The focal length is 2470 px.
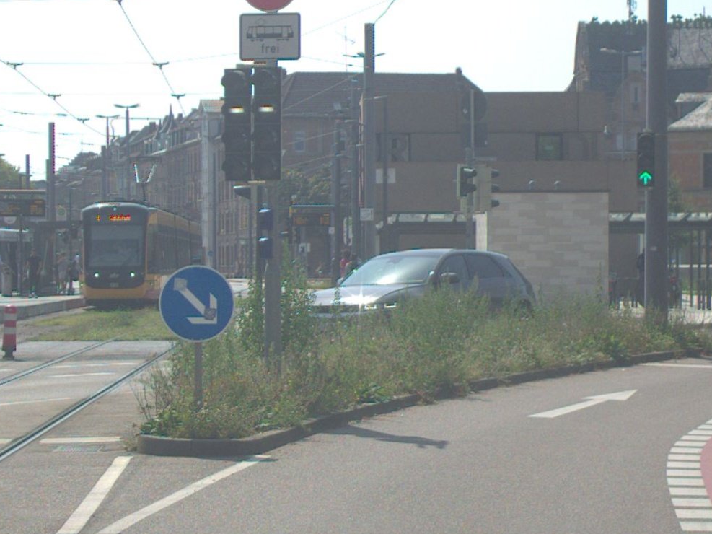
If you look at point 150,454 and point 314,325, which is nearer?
point 150,454

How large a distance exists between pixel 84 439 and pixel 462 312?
11.0 metres

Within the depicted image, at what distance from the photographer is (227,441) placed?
18.9m

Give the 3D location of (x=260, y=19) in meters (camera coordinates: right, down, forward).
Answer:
(-0.90, -2.31, 23.25)

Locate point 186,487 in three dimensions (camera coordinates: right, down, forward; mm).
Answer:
(-1109, 1434, 16161)

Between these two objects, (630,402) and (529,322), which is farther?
(529,322)

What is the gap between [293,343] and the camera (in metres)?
23.1

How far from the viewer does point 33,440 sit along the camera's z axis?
19927 millimetres

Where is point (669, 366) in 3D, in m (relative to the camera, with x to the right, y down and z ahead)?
(4.15, 1.31, 32.83)

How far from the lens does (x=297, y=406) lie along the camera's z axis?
2024cm

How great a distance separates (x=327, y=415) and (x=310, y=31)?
439 cm

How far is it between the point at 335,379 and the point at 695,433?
3208mm

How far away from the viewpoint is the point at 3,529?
1356 centimetres

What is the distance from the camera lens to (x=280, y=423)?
64.4ft

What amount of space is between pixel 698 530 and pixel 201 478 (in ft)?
12.6

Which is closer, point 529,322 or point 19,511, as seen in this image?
point 19,511

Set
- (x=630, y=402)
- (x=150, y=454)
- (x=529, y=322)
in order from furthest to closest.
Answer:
1. (x=529, y=322)
2. (x=630, y=402)
3. (x=150, y=454)

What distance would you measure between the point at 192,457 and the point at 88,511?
14.8 feet

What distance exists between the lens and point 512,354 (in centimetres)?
2865

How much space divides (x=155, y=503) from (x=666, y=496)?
3.42 meters

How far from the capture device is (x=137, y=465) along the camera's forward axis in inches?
690

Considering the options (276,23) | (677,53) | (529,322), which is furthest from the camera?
(677,53)

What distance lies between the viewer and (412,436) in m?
20.6
